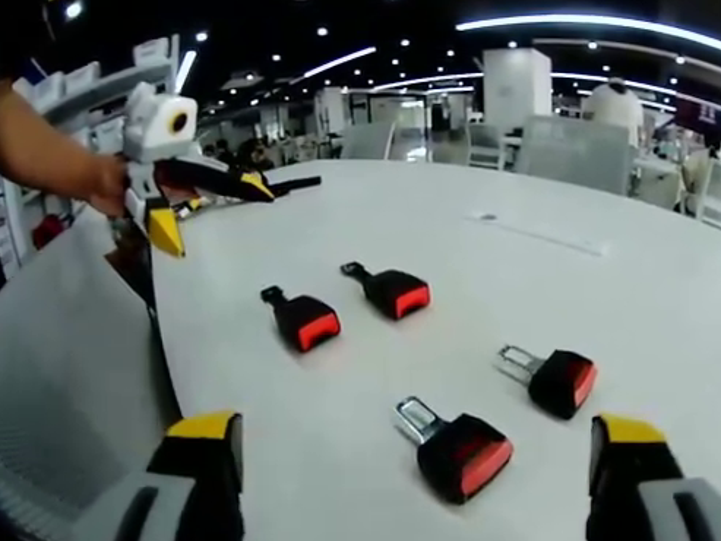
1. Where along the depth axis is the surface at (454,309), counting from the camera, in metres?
0.327
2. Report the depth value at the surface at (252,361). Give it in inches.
11.4
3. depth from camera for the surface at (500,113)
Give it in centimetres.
437.0
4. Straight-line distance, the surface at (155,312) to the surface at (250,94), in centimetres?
727.8
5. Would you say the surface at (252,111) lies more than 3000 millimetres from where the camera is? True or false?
true
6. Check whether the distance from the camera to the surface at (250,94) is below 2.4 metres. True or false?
false
